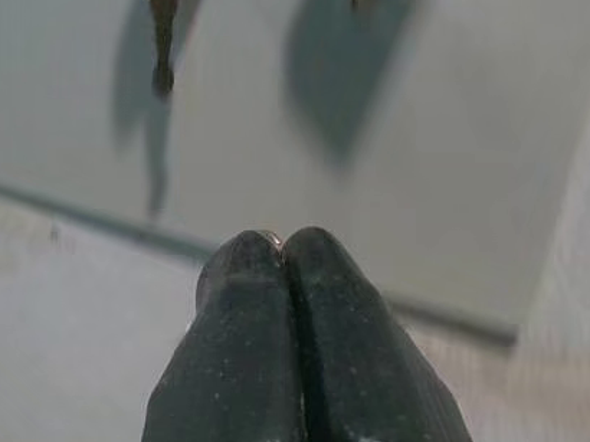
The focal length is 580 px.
point x=410, y=376 depth (from camera): 2.6 inches
point x=100, y=151 depth estimate: 9.5 inches
point x=100, y=151 → point x=410, y=376 length: 8.1 inches
